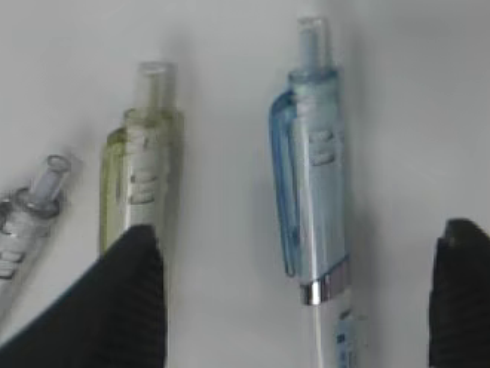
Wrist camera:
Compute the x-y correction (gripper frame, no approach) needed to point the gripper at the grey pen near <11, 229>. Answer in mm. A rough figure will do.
63 millimetres left; 24 millimetres down

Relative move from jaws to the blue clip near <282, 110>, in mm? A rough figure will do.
1 millimetre left; 4 millimetres up; 43 millimetres forward

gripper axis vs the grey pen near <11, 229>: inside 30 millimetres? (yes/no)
No

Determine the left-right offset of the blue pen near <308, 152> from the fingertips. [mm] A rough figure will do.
4 millimetres right

